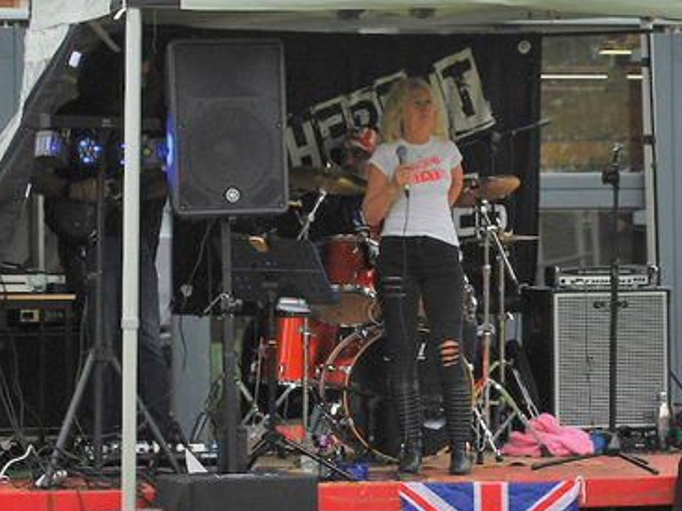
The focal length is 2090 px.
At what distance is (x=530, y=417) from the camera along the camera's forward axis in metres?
9.47

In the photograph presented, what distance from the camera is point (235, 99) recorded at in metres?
7.26

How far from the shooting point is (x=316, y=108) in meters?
10.1

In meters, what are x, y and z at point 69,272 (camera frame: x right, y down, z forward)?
(-1.10, 0.07, 8.57)

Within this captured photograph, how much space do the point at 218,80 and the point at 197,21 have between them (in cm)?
121

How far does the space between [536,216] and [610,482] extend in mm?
2739

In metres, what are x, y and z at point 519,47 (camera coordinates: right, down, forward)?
(0.88, -1.02, 10.23)

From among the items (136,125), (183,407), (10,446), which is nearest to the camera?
(136,125)

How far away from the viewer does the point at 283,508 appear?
278 inches

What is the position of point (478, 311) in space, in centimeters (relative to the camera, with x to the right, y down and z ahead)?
(63, 25, 950)

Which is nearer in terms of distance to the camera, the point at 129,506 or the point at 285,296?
the point at 129,506

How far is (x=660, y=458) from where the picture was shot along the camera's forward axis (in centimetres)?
862

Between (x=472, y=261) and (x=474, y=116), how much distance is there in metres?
0.90

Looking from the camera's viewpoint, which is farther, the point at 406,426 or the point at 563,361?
the point at 563,361

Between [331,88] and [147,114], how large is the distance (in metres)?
1.60

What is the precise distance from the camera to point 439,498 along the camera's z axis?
7.40m

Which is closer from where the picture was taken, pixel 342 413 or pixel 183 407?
pixel 342 413

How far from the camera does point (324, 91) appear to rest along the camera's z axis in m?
10.1

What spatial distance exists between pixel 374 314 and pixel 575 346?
949 mm

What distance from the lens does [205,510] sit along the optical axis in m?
7.02

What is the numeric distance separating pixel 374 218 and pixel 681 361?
4.09 meters

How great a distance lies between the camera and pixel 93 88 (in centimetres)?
925

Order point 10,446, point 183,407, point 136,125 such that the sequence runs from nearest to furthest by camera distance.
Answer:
1. point 136,125
2. point 10,446
3. point 183,407
